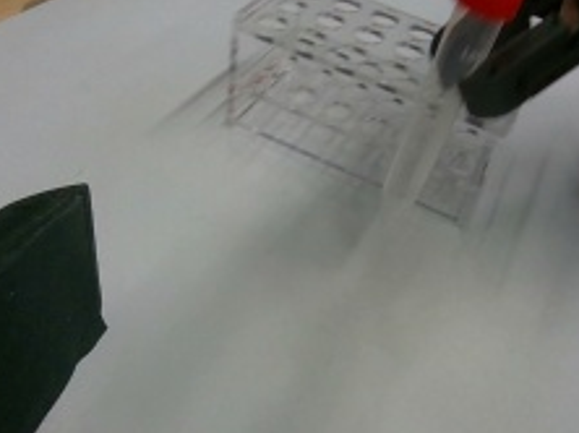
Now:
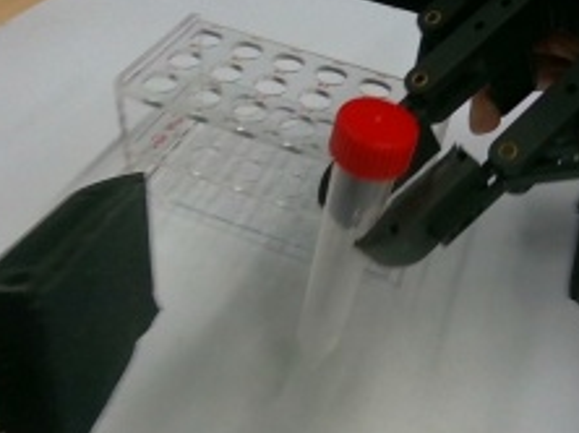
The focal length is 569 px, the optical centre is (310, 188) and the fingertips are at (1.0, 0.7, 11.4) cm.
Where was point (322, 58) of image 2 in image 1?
[414, 19]
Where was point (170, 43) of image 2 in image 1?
out of view
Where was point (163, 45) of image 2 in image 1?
out of view
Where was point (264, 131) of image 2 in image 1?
[362, 70]
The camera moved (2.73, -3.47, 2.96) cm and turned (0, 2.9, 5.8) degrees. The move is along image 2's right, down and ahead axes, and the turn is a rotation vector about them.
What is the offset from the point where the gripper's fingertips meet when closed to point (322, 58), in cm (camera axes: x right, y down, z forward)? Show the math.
Same point in image 1: (414, 19)
Lens distortion: small
Without the rotation = (414, 19) rotated by (0, -2.9, -5.8) degrees = (367, 12)
Shift in y = 12 - 58 = -46 px
Pixels from centre = 12 - 188 = -176 px
Depth = (focal length · move down - pixels from centre · move ahead) / shift = (569 · (-3.47) - (-176) · 2.96) / (-46) = (-1974.43 - (-520.96)) / (-46) = -1453.47 / (-46) = 31.6 cm
Right of the camera = (x - centre x) · depth / focal length = (322 - 310) · 31.6 / 569 = 0.7 cm
Down from the camera = (y - centre y) · depth / focal length = (58 - 188) · 31.6 / 569 = -7.2 cm
From the fingertips = (right, down, depth) - fingertips = (0.7, -7.2, 31.6) - (1.0, 0.7, 11.4) = (-0.3, -7.9, 20.2) cm
Would closing now pinch that exact spot? no
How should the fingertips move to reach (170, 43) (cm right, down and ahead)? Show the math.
Same point in image 1: out of view, so can't triangulate
Depth by eye ≈ 29.3 cm
Right of the camera = (x - centre x) · depth / focal length = (170 - 310) · 29.3 / 569 = -7.2 cm
Down from the camera = (y - centre y) · depth / focal length = (43 - 188) · 29.3 / 569 = -7.5 cm
From the fingertips = (right, down, depth) - fingertips = (-7.2, -7.5, 29.3) - (1.0, 0.7, 11.4) = (-8.2, -8.2, 17.9) cm
Would closing now pinch that exact spot? no
